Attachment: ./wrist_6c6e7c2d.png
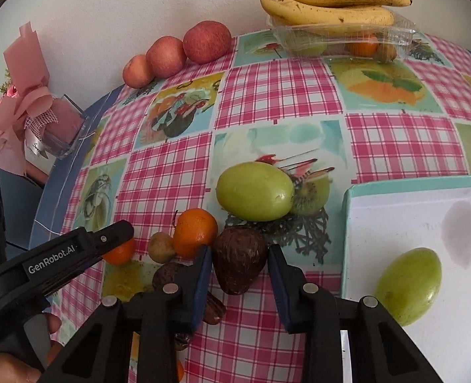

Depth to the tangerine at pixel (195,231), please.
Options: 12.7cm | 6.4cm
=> 12.7cm
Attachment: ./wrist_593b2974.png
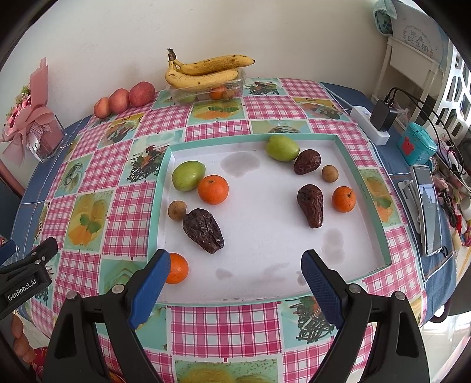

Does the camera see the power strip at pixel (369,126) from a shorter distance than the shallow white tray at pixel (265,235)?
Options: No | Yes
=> No
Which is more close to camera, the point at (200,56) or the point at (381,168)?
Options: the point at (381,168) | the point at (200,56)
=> the point at (381,168)
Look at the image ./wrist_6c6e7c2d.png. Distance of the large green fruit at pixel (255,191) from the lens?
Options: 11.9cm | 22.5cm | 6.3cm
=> 11.9cm
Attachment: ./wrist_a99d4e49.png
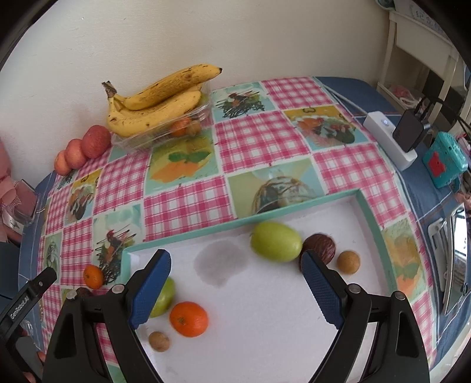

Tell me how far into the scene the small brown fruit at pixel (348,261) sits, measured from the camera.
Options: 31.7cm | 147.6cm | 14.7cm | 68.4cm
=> 14.7cm
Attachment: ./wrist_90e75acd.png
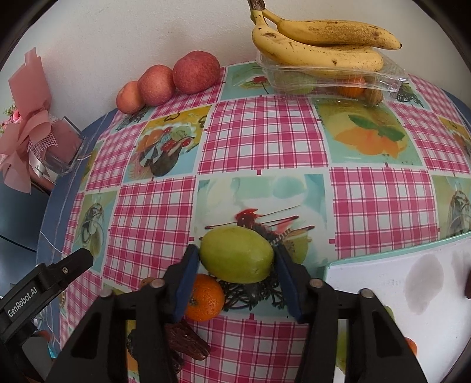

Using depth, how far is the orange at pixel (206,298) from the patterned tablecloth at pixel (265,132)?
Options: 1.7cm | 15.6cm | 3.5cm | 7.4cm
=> 15.6cm
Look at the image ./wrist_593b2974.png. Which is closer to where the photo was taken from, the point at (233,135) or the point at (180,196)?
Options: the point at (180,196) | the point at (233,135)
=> the point at (180,196)
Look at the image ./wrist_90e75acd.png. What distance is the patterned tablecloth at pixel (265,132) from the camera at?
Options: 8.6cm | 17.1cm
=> 17.1cm
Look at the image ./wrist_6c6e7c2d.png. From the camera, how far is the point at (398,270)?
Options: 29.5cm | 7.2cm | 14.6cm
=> 7.2cm
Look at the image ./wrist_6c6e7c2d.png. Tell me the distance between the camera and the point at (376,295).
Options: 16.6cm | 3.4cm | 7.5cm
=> 7.5cm
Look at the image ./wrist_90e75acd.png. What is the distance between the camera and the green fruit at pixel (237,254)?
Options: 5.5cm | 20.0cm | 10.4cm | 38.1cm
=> 10.4cm
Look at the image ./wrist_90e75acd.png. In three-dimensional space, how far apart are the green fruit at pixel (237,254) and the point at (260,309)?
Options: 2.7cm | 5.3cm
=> 5.3cm
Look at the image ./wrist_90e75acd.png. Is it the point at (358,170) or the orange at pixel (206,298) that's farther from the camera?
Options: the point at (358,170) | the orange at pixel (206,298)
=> the point at (358,170)
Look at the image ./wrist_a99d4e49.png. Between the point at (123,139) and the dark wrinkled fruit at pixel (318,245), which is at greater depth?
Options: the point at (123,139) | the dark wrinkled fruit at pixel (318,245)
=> the point at (123,139)
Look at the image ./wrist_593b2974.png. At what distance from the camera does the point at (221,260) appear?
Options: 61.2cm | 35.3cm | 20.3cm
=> 20.3cm
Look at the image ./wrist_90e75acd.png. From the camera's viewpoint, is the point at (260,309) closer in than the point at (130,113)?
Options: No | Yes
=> Yes
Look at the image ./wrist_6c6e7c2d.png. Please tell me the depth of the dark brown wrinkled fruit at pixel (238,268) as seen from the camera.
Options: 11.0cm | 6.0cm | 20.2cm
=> 11.0cm
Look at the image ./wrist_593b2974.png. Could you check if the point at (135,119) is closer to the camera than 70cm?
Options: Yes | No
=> Yes
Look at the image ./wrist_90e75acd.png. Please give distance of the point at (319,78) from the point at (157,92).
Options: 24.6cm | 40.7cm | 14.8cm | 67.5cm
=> 24.6cm
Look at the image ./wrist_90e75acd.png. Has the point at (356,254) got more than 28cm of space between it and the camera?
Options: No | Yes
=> No
